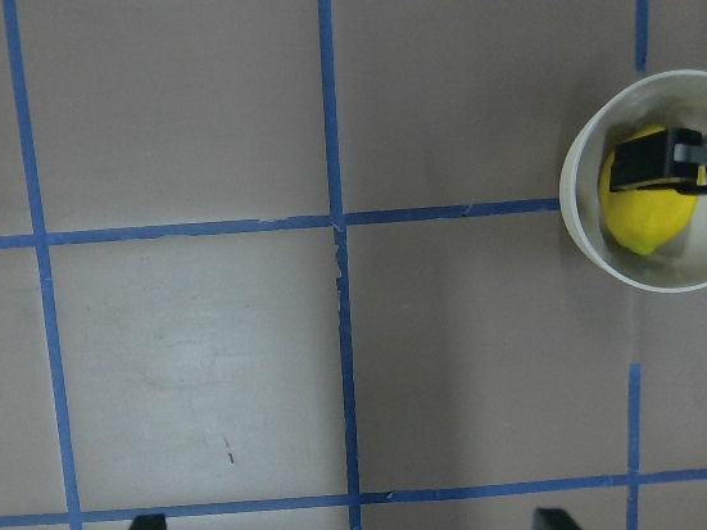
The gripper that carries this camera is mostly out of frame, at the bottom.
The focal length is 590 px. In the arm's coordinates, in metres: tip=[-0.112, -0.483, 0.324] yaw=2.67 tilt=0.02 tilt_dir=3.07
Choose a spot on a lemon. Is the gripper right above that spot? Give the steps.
Lemon: at (643, 218)
Going straight down, the gripper lands at: (312, 337)
Gap right in the image ≈ 0.235 m
Gap up in the image ≈ 0.089 m
Image right, in the arm's axes = (cos(yaw), sin(yaw)) = (cos(2.67), sin(2.67)) = (-0.891, 0.454)
Image up, in the arm's axes = (-sin(yaw), cos(yaw)) = (-0.454, -0.891)
Move = gap right * image right + gap up * image up = 0.235 * (-0.891, 0.454) + 0.089 * (-0.454, -0.891) = (-0.250, 0.027) m
Goal = tip + move = (-0.112, -0.483) + (-0.250, 0.027) = (-0.362, -0.456) m
Length of the move = sqrt((-0.250)^2 + 0.027^2) = 0.251 m
Lined up (within 0.02 m)? 0.251 >= 0.02, so no
